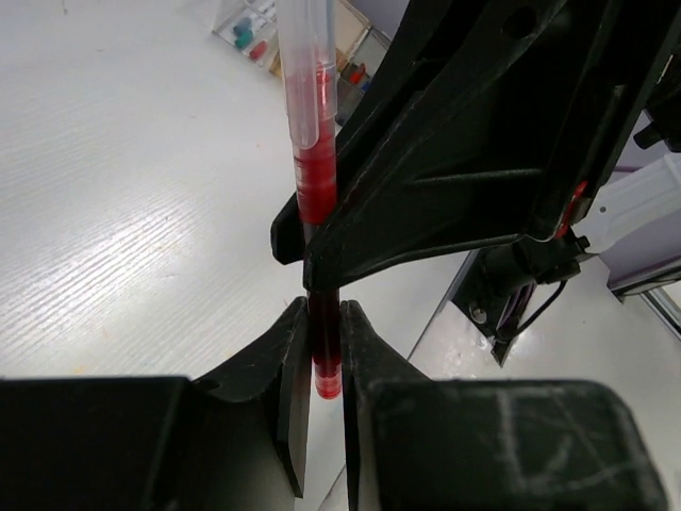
What is the depth value of the pen at (x=317, y=181)? Tell me briefly.
Answer:
About 9.9 cm.
What's the camera's distance to the spot at (x=100, y=177)? Tell me briefly.
Answer:
Estimated at 35.9 cm.
depth of the spot at (x=221, y=194)
Tell me briefly.
Answer:
I'd estimate 41.8 cm.
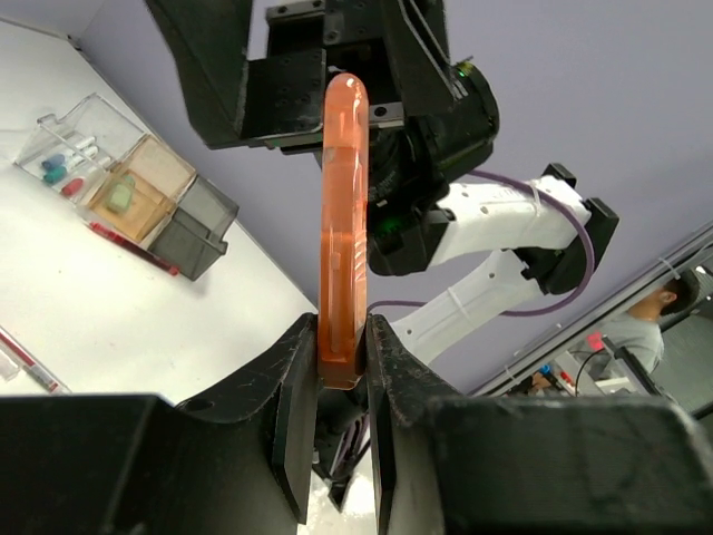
What is the depth value of the boxes at (x=134, y=195)? Tell me briefly.
Answer:
About 51.3 cm.
What's the camera's distance to the spot at (x=280, y=157)? Tell me briefly.
Answer:
Estimated at 81.5 cm.
depth of the spot at (x=96, y=100)
Tell me briefly.
Answer:
I'd estimate 57.6 cm.
